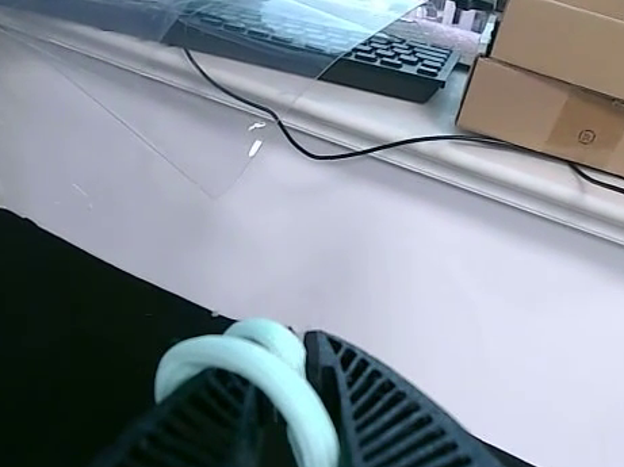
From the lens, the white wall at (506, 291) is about 444mm away.
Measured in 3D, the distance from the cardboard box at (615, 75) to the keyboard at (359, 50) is 184mm.
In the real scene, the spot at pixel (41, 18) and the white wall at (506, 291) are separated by 413mm, point to point.
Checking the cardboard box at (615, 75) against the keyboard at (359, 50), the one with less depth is the cardboard box.
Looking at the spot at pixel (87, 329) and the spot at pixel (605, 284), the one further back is the spot at pixel (87, 329).
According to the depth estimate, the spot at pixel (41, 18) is 489mm from the camera.
